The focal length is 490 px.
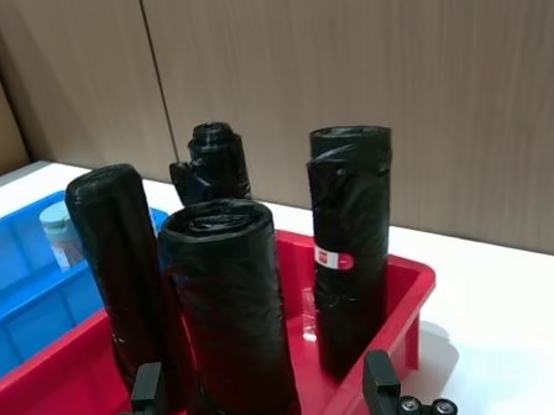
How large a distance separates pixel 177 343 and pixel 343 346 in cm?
10.3

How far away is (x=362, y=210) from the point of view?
27.4 centimetres

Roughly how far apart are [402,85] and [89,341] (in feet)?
1.083

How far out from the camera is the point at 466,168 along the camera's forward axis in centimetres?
43.8

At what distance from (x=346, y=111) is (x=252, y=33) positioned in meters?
0.128

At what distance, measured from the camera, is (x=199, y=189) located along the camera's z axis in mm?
325

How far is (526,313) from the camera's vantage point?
1.201 feet

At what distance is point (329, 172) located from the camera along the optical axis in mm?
266

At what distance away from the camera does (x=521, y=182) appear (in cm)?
41.8

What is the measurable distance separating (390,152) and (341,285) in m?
0.082

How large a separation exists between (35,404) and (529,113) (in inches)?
15.92

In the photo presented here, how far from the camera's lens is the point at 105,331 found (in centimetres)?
30.4

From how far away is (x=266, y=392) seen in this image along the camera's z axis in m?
0.224

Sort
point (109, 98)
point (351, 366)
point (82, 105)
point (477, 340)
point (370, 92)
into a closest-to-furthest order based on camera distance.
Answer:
point (351, 366) < point (477, 340) < point (370, 92) < point (109, 98) < point (82, 105)

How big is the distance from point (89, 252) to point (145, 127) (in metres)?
0.429

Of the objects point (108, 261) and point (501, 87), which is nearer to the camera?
point (108, 261)

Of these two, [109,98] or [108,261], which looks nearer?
[108,261]

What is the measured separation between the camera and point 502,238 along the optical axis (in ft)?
1.472

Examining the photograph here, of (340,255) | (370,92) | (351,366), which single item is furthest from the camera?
(370,92)

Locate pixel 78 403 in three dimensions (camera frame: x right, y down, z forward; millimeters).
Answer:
(-124, 123, 294)

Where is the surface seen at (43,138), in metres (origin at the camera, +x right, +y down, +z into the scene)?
(-0.405, -0.119, 0.827)

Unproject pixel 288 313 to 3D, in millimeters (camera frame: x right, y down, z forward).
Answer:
(9, 83, 382)

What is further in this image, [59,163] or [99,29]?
[59,163]
